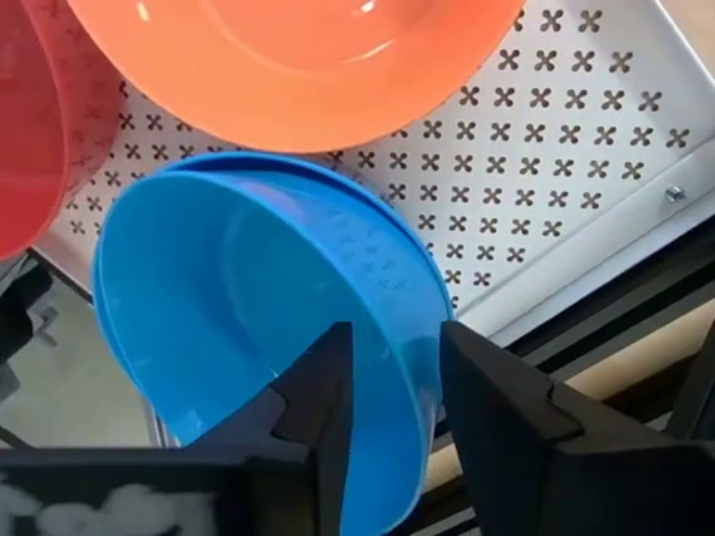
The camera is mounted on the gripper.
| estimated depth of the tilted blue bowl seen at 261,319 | 0.183 m |
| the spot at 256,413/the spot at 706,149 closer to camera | the spot at 256,413 |
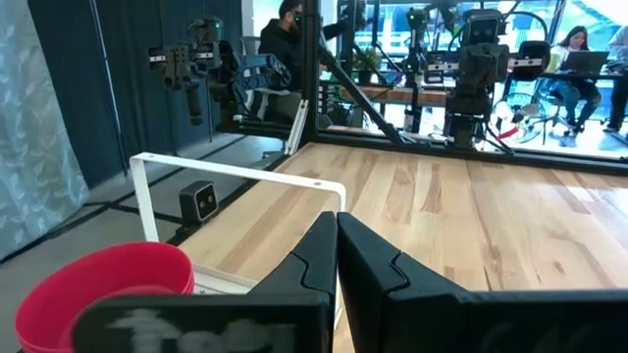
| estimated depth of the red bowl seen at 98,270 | 0.288 m |
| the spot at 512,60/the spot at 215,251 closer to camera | the spot at 215,251 |
